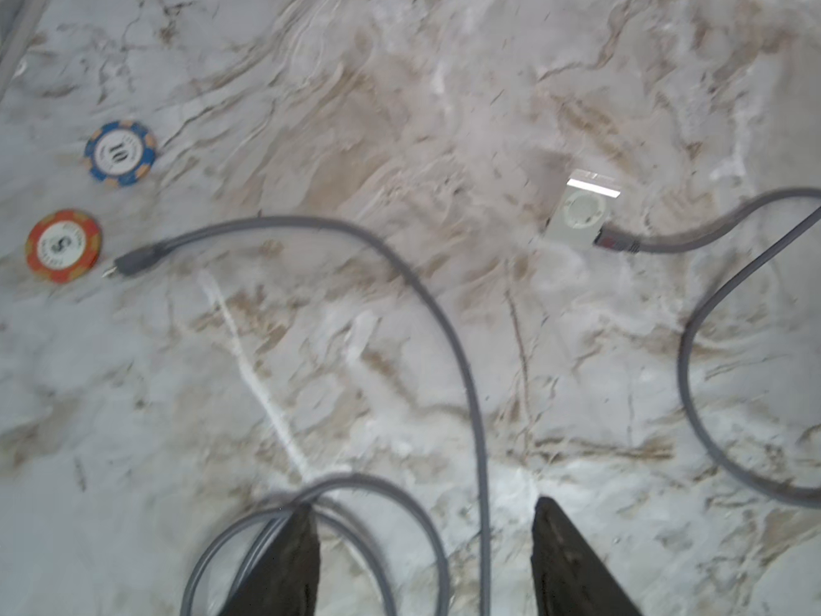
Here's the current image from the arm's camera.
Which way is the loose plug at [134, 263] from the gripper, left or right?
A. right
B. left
B
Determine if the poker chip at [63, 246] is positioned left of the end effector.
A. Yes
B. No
A
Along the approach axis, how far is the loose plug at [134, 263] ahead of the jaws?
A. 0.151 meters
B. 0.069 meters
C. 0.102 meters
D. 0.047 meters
A
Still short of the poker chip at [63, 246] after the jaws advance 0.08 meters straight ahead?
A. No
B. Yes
B
